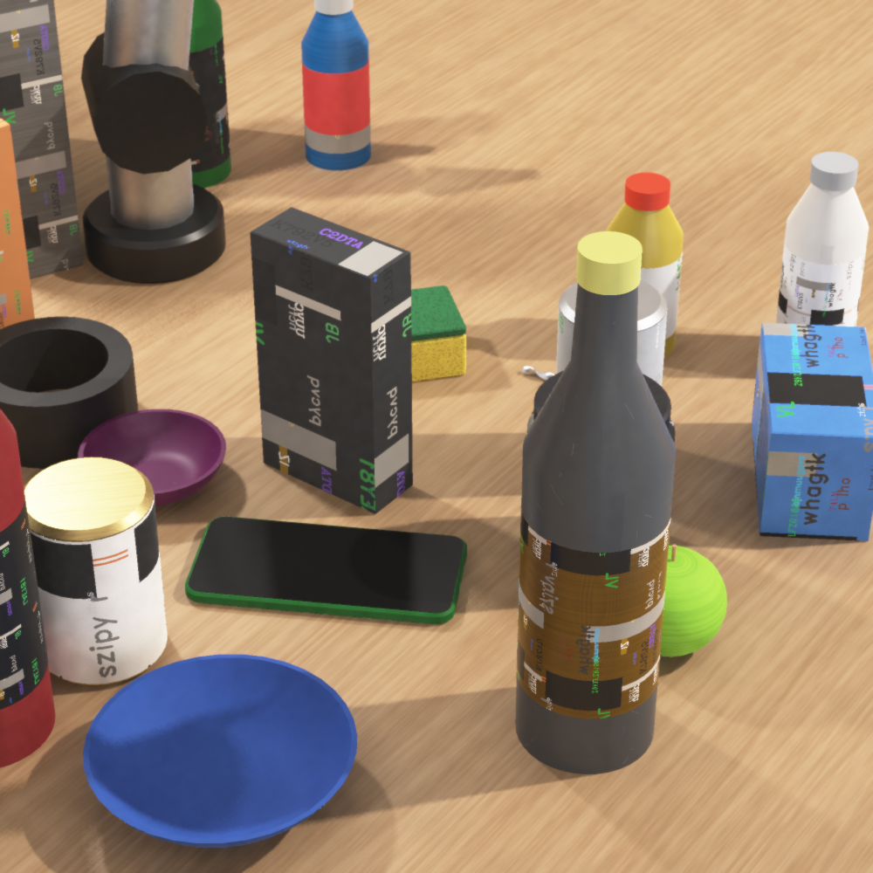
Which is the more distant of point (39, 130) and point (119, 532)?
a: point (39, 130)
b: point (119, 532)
a
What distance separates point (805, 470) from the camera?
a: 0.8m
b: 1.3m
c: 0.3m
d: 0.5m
b
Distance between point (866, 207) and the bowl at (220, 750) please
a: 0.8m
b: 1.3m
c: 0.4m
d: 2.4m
a
